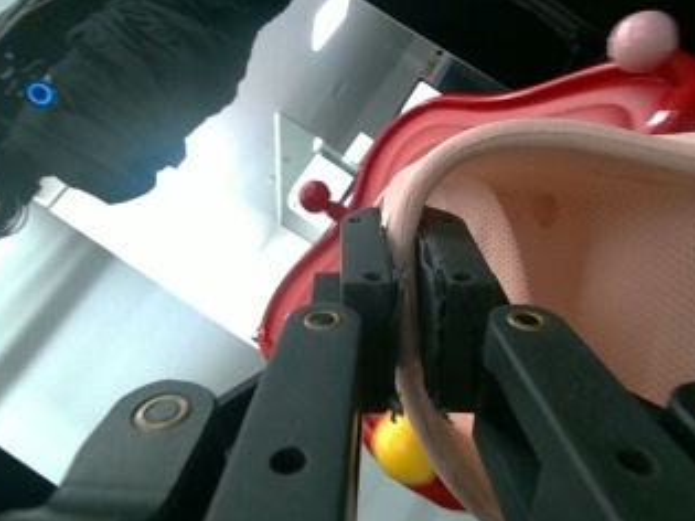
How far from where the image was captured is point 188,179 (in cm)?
179.3

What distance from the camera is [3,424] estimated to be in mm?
1451

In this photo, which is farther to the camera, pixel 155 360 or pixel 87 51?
pixel 155 360

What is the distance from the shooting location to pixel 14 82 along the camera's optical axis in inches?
51.16

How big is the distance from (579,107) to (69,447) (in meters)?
1.664

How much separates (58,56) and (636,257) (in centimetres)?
162.4

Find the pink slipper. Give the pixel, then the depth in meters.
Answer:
(693, 270), 0.122 meters

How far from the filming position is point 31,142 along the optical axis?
1368 mm

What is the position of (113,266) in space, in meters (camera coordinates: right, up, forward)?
(-0.764, -0.018, 1.587)

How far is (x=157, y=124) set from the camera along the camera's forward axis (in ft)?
4.619

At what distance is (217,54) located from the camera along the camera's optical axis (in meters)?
1.469

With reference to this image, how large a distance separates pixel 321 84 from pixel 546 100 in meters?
3.387

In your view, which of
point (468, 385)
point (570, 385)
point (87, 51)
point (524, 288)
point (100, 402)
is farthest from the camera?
point (100, 402)

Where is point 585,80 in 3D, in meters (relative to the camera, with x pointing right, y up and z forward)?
(0.154, 0.116, 0.302)

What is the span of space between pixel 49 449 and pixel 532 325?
5.743 ft

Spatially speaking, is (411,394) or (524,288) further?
(524,288)

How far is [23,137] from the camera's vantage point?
1.367 metres

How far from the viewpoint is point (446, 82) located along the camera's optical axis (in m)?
1.817
